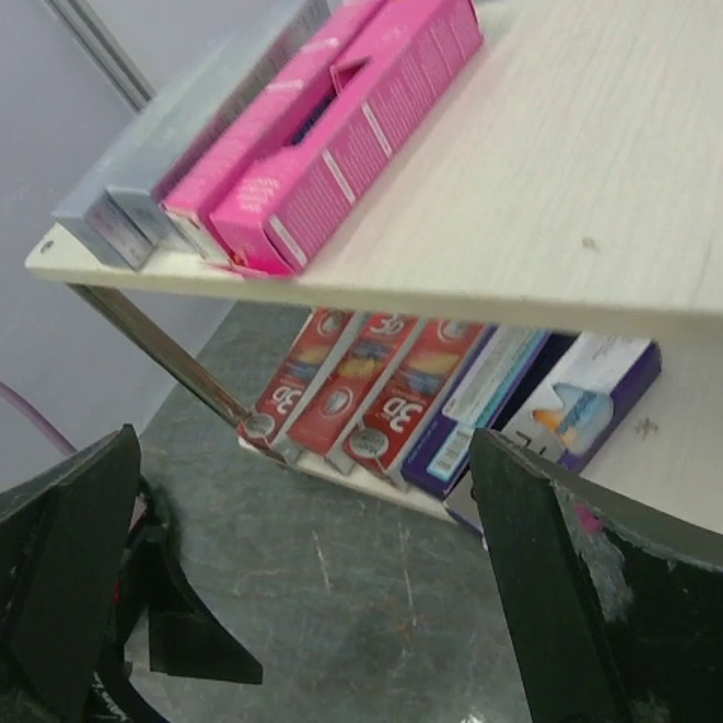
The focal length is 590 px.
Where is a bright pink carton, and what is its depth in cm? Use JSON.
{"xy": [286, 207], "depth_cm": 23.7}
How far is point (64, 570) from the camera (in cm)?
10.5
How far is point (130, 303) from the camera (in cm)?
48.6
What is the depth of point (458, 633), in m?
0.47
